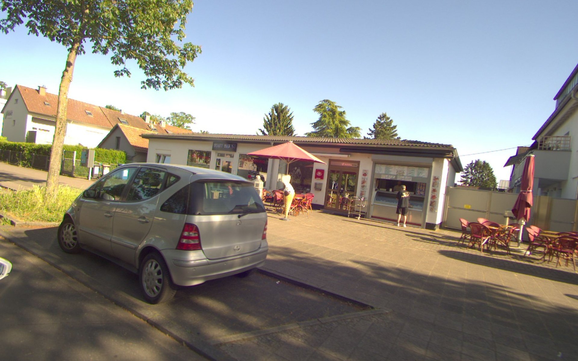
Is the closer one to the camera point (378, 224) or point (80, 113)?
point (378, 224)

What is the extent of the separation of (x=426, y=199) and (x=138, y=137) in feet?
77.7

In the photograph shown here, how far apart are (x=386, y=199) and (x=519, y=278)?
8.55 metres

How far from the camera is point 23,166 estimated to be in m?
23.2

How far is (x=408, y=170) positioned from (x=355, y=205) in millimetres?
2863

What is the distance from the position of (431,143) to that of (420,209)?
10.4 ft

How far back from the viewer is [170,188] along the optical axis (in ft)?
11.7

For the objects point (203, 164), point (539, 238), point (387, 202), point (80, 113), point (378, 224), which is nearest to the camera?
point (539, 238)

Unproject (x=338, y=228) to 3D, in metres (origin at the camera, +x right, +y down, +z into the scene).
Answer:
(1.67, 1.32, 10.30)

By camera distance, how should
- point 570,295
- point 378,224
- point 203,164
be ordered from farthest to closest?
point 203,164 → point 378,224 → point 570,295

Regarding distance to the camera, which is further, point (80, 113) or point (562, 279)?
point (80, 113)

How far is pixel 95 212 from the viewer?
4.21 metres

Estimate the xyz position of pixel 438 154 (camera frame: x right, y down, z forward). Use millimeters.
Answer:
(6177, -1368, 12349)

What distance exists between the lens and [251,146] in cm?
1789

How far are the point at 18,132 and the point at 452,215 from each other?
48119mm

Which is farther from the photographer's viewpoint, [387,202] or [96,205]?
[387,202]

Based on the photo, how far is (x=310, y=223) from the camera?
1064cm

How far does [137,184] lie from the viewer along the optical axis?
4003 mm

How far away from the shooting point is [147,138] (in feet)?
75.6

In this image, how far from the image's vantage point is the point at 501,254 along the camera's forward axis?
28.5 feet

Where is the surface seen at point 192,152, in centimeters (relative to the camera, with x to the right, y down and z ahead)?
(-734, -257, 2236)

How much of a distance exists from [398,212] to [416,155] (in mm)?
2443

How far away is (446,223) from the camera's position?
14266mm
